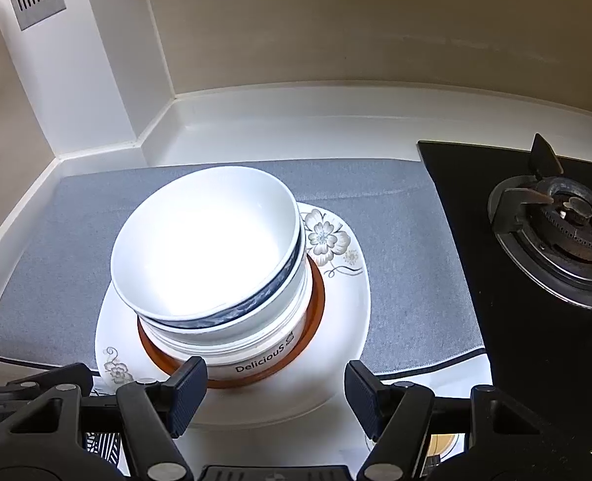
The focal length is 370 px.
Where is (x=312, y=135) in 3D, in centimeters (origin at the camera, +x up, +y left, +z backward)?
(14.8, -2.4, -50.6)

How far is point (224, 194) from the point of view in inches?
9.68

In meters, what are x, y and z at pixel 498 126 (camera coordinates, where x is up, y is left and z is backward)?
(0.189, -0.323, -0.505)

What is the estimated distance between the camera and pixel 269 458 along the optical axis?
21.6 centimetres

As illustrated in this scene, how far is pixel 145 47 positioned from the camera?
44.0 centimetres

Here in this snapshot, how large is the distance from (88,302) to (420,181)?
0.379 meters

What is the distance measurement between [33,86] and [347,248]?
457 mm

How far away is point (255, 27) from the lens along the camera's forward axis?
1.513 ft

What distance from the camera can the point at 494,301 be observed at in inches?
11.33

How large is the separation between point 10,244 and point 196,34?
38.7 centimetres

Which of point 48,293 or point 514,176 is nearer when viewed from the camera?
point 48,293

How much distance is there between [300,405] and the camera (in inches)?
8.51

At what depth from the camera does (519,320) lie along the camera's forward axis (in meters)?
0.271

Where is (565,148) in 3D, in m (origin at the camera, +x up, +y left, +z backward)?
(0.165, -0.443, -0.473)

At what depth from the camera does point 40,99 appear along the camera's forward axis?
38.7 centimetres

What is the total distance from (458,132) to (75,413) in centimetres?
56.2

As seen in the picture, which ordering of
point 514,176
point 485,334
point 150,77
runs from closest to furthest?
point 485,334, point 514,176, point 150,77

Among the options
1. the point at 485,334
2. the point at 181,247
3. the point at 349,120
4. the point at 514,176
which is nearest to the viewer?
the point at 181,247

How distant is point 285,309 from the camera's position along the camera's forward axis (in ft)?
0.705

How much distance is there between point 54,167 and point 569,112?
810mm

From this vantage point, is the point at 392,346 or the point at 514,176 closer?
the point at 392,346

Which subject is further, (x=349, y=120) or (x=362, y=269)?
(x=349, y=120)

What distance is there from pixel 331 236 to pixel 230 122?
338 millimetres
